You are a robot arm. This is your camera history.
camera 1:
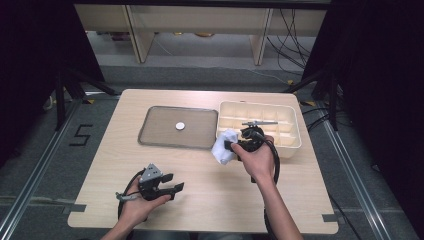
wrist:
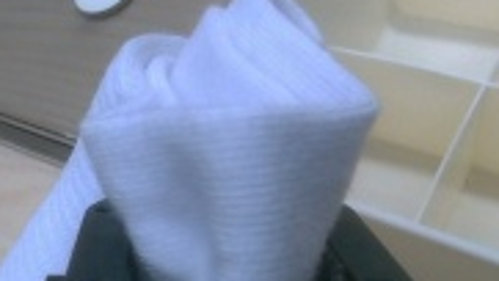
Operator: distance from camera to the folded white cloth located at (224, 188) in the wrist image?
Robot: Approx. 7.4 centimeters.
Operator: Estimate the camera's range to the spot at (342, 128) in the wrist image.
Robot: Approx. 7.5 centimeters.
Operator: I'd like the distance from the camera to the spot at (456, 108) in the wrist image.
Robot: Approx. 21.1 centimeters.
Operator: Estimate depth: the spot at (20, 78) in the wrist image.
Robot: Approx. 31.6 centimeters.
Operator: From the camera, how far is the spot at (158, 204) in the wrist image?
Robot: Approx. 8.1 centimeters.
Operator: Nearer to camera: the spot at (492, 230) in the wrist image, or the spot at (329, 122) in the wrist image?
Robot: The spot at (329, 122) in the wrist image.
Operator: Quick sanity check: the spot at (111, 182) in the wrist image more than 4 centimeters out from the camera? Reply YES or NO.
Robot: YES.
